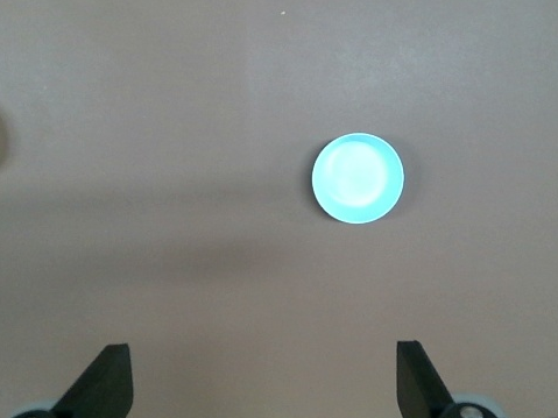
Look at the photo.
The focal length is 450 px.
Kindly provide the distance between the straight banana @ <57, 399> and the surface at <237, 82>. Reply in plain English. No straight banana in view, so I can't say.
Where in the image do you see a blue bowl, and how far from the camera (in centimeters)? <358, 178>, 62.2 cm
